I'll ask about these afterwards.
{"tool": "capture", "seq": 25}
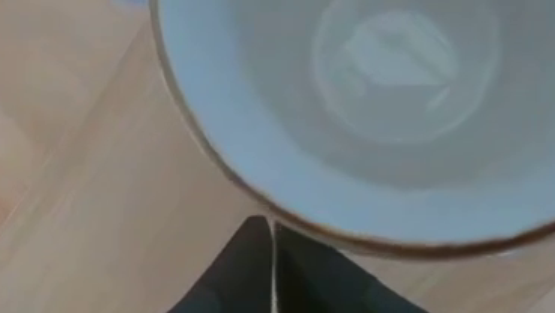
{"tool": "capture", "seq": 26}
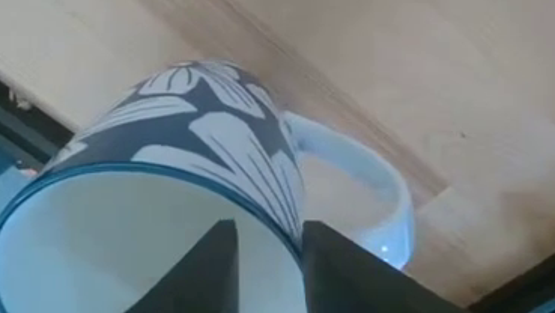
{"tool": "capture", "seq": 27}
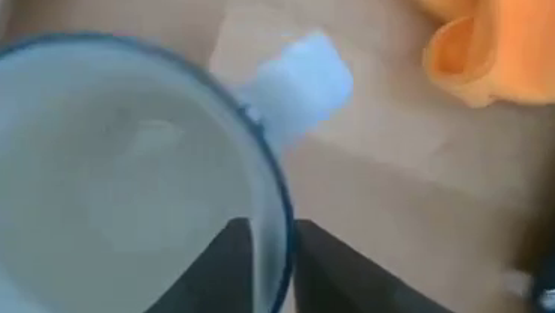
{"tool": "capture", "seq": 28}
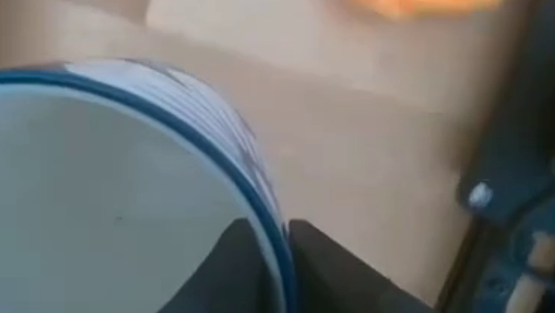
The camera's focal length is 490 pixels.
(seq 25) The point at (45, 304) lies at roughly 24.5 cm from the camera.
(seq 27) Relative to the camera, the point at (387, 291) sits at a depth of 7.3 cm.
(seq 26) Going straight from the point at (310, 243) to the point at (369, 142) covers 12.9 cm.
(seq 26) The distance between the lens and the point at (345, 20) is 19.6 cm.
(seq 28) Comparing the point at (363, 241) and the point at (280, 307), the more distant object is the point at (363, 241).
